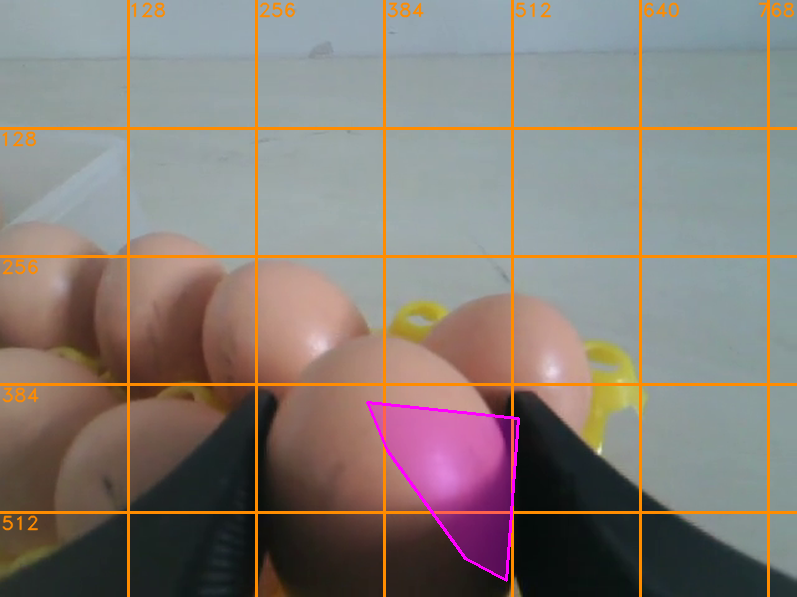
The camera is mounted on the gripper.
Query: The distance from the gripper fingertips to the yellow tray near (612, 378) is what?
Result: 0.061 m
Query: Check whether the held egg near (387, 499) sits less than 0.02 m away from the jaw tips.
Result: Nope
